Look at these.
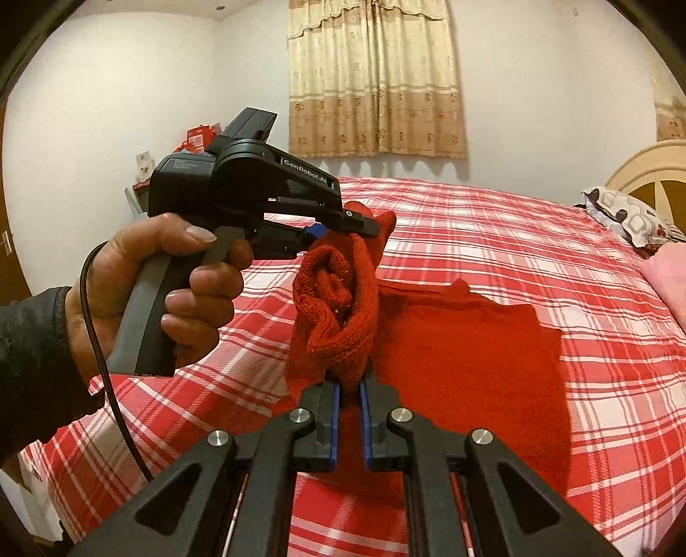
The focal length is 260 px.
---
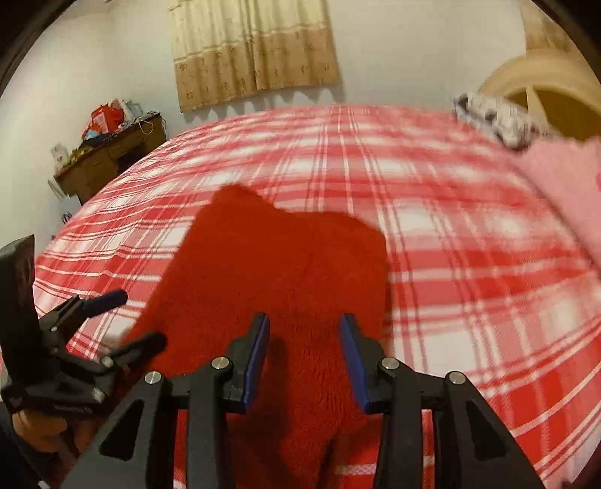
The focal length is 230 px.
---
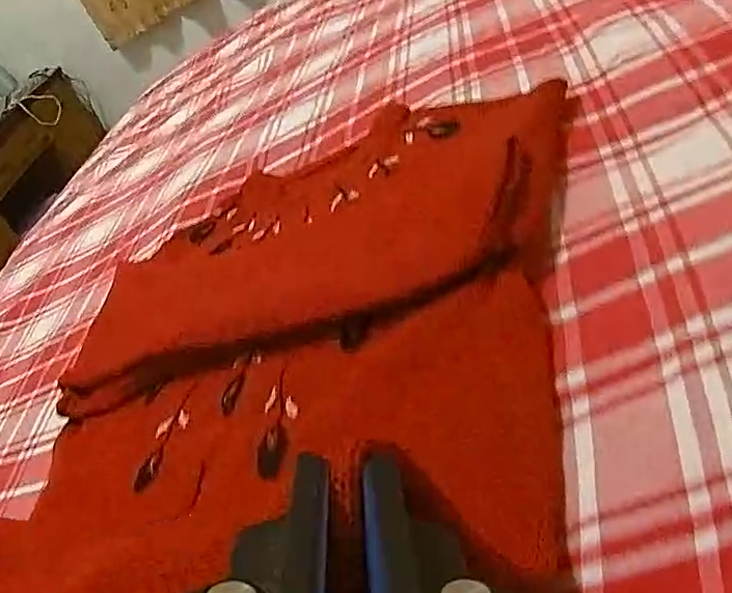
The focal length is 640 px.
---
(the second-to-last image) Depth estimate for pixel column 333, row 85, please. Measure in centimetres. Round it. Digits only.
151
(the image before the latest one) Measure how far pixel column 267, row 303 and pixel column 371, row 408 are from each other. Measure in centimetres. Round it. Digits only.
11
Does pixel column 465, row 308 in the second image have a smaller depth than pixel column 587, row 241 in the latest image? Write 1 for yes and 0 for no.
1
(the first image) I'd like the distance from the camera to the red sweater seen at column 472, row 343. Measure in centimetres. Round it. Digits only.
24
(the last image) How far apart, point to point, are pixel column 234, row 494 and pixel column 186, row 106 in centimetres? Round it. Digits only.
90
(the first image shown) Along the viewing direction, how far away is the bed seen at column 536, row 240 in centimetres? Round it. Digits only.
49
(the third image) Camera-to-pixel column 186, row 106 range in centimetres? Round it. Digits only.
105
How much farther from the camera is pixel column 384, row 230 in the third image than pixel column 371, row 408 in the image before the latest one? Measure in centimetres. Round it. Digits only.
32
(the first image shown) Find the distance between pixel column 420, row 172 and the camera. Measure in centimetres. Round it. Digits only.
188
